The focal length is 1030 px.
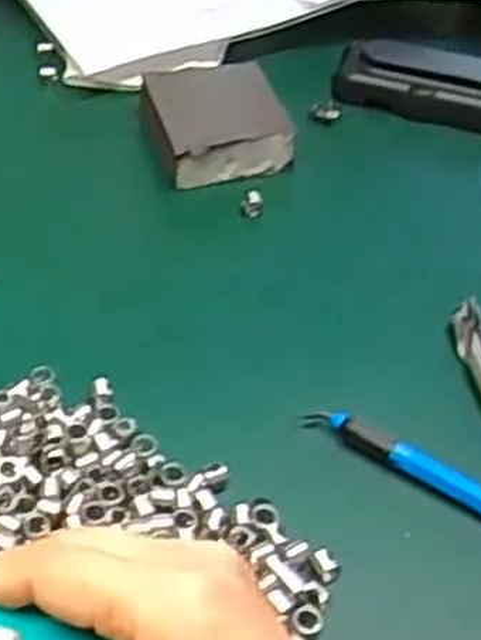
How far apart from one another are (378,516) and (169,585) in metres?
0.170

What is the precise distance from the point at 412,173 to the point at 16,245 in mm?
229

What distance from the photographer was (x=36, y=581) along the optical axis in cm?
26.8

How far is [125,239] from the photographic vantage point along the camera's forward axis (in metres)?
0.529

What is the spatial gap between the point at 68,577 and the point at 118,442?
0.488 ft

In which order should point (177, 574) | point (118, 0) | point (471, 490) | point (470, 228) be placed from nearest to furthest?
1. point (177, 574)
2. point (471, 490)
3. point (470, 228)
4. point (118, 0)

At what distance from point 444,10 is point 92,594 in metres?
0.531

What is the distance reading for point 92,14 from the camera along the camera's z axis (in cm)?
63.8

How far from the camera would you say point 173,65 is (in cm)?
60.0

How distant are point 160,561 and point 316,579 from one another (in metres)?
0.124

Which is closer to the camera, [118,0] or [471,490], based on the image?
[471,490]

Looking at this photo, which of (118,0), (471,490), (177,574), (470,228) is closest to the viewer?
(177,574)

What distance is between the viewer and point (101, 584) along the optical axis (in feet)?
0.862

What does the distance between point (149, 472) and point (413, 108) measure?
1.020ft

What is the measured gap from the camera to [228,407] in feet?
1.507

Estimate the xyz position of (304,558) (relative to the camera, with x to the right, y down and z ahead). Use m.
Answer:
(0.023, 0.088, 0.384)

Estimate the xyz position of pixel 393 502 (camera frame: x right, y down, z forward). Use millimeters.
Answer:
(60, 72, 415)

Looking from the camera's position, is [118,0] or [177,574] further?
[118,0]

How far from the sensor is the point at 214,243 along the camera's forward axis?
0.525 meters

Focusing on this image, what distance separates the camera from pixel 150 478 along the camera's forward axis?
402mm

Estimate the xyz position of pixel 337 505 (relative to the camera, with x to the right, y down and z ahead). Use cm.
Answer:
(3.9, 7.6, 42.7)

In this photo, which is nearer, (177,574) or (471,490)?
(177,574)

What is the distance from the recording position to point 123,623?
0.260 m
